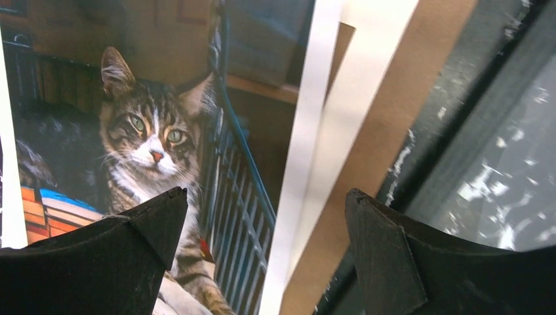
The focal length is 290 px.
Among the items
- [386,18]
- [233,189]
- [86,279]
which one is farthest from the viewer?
[233,189]

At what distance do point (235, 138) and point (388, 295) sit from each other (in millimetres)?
137

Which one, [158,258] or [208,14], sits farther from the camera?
[208,14]

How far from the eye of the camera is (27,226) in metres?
0.295

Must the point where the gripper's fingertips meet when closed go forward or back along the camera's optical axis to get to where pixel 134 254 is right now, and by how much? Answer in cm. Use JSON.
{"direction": "back", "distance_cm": 5.5}

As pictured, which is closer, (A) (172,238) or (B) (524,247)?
(A) (172,238)

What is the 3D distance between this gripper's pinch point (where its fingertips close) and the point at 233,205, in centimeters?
6.8

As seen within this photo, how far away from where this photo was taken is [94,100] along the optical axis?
0.227 meters

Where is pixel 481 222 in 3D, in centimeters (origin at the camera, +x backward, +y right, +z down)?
(-16.5, 11.9, 3.6)

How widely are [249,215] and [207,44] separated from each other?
4.78 inches

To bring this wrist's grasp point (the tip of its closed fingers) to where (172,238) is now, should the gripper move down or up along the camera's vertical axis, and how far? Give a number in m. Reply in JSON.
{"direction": "down", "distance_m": 0.018}

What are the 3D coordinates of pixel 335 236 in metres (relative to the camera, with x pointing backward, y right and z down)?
(-0.193, 0.039, 0.052)

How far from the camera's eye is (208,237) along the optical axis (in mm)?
226

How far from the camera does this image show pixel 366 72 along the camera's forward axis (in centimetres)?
16.3

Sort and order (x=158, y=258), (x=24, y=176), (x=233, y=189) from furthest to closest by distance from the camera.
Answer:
(x=24, y=176) → (x=233, y=189) → (x=158, y=258)

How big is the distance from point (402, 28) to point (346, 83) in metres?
0.041

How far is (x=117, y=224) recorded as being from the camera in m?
0.092

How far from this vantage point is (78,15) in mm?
212

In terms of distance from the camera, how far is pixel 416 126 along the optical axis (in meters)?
0.162

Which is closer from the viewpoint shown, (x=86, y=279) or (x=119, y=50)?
(x=86, y=279)

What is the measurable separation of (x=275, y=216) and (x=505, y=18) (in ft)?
0.559

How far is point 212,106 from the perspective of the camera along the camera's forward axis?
0.196 meters

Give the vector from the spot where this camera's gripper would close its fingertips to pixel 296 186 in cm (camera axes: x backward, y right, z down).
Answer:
(-4.3, 2.0, 0.0)

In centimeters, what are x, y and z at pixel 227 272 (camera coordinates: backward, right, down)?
(-22.8, -4.1, 9.0)

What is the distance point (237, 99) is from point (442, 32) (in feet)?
0.406

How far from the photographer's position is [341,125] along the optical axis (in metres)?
0.174

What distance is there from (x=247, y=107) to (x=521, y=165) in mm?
161
